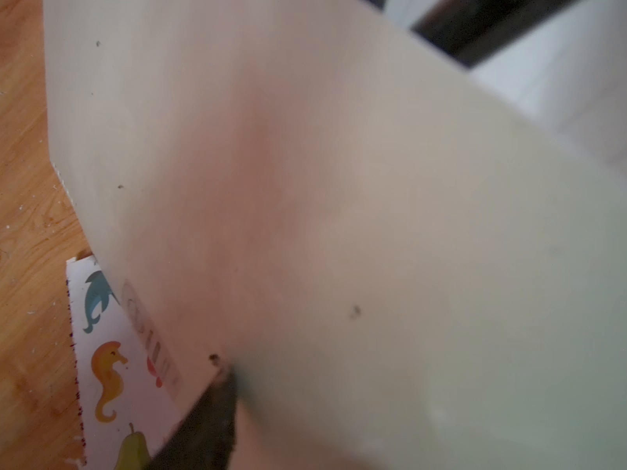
What depth would a depth sensor at the camera report for the spot at <112, 311>?

Its depth is about 160 mm.

How far is the spot at <189, 426> away from the spot at <29, 404>?

It's about 209 mm.

Compare the depth of the spot at <114, 129> and the spot at <29, 404>; which is closer to the camera?

The spot at <114, 129> is in front.

Is the spot at <96, 332> located more distant from the camera compared to the spot at <132, 127>?

Yes.

